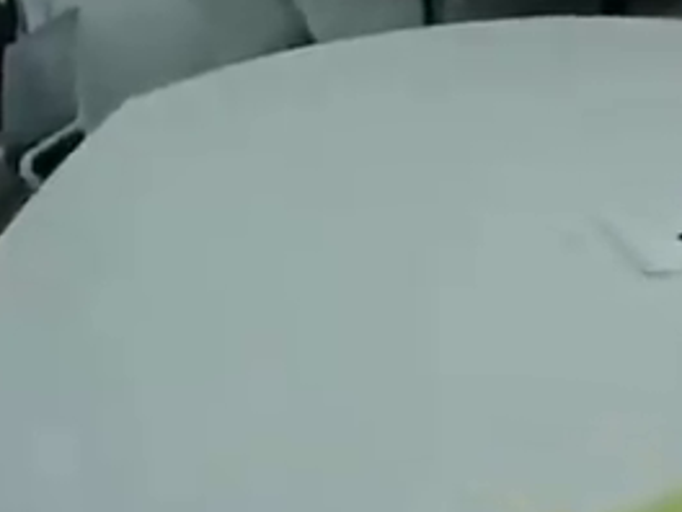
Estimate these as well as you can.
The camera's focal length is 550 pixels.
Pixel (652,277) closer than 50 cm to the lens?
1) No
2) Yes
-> 2
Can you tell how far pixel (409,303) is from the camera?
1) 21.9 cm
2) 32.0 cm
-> 1
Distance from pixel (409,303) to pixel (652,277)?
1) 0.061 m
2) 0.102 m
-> 2
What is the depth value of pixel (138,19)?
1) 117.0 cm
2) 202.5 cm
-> 2
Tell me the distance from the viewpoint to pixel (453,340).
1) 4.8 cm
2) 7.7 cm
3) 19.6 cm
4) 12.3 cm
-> 3
